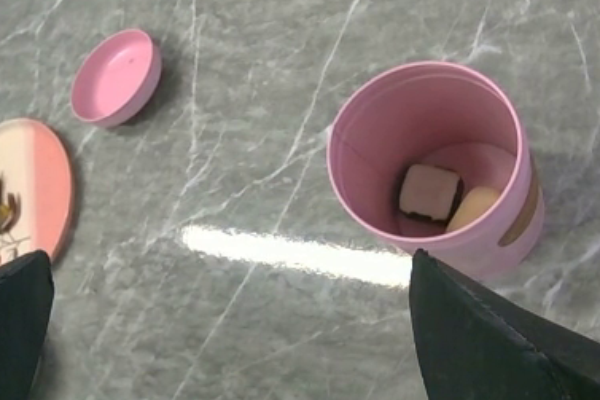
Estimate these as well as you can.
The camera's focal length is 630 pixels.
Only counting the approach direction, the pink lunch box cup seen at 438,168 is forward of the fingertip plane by 23 cm.
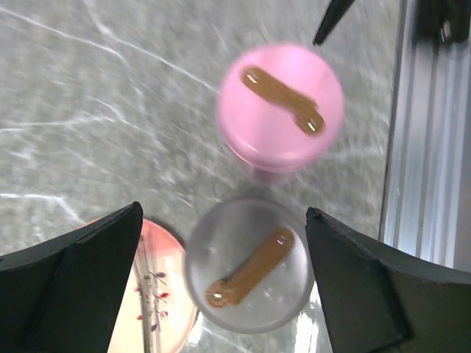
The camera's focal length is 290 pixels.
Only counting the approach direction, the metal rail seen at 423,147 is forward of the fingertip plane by 20 cm.
